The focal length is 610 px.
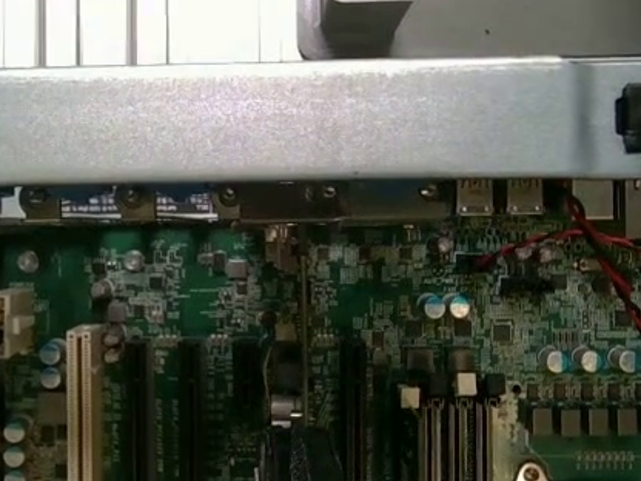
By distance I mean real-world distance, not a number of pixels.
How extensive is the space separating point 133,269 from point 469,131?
17.3 cm

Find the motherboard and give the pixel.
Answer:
(407, 336)

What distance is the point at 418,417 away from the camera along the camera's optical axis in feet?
0.725

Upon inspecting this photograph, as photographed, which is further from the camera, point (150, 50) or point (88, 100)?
point (150, 50)

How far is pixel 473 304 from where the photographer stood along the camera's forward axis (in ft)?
0.791

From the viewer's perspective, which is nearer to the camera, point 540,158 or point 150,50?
point 540,158

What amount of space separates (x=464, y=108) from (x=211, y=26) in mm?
183

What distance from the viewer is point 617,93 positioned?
0.290ft

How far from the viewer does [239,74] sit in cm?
8.3

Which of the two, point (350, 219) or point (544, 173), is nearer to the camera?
point (544, 173)

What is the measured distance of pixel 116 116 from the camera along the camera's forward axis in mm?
81

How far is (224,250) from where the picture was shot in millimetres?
234

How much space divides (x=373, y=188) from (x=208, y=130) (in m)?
0.049

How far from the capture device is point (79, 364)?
0.217 meters

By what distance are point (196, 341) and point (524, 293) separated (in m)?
0.126

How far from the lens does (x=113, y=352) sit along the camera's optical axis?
22.1 cm

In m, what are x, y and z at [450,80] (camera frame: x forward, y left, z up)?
(0.085, -0.018, 0.022)

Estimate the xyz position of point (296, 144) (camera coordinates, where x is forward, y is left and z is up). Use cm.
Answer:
(8.4, 0.3, 1.3)
